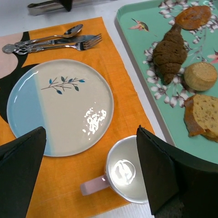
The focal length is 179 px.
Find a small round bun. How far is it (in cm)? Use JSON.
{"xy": [201, 75], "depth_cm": 35.7}
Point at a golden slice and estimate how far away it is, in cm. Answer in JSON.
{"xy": [214, 117], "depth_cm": 34.0}
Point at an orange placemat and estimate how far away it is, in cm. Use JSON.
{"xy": [123, 109], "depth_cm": 36.0}
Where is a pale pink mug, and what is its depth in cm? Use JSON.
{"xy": [128, 174], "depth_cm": 30.8}
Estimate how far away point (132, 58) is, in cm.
41.1
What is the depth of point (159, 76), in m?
0.399
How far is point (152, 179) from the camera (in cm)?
10.7
